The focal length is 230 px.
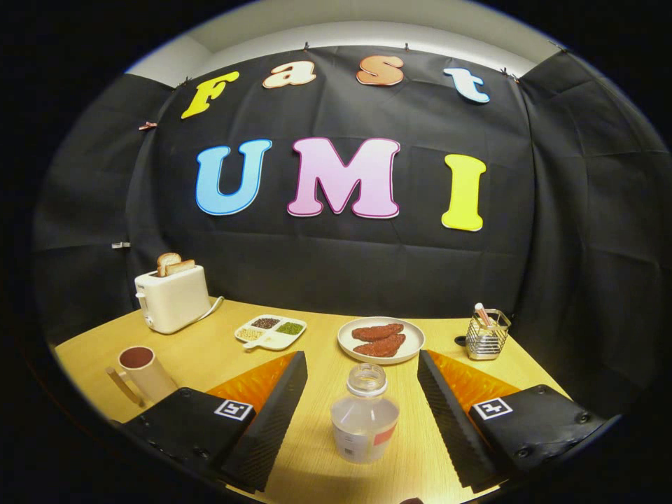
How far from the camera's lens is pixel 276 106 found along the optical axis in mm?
698

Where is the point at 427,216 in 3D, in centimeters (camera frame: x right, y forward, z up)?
(27.9, 66.3, 12.9)

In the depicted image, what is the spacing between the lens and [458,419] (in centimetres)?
5.5

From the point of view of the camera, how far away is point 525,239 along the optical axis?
620 mm

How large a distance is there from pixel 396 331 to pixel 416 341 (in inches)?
2.45

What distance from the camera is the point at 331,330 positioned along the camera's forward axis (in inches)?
21.91

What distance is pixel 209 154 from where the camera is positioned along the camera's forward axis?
0.739 metres

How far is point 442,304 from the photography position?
2.220 feet

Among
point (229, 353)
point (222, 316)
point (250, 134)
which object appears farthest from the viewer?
point (250, 134)

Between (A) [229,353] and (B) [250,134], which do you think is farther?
(B) [250,134]

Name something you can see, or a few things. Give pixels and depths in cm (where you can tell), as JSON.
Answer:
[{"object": "cup", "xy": [143, 372]}, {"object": "bottle", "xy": [365, 423], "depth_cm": 13.7}, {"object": "wire holder", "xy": [486, 335]}, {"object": "white toaster", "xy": [173, 298], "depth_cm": 47.6}, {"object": "table", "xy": [312, 335], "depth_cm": 52.4}]

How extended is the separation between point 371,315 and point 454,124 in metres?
0.833

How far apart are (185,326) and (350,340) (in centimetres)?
47.1

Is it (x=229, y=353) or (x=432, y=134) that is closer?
(x=229, y=353)

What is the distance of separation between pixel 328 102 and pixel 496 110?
0.686 metres

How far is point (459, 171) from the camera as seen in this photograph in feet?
2.093

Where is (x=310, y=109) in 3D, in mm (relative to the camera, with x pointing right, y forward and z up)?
(-115, 684, 597)

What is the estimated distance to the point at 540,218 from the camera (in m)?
0.586
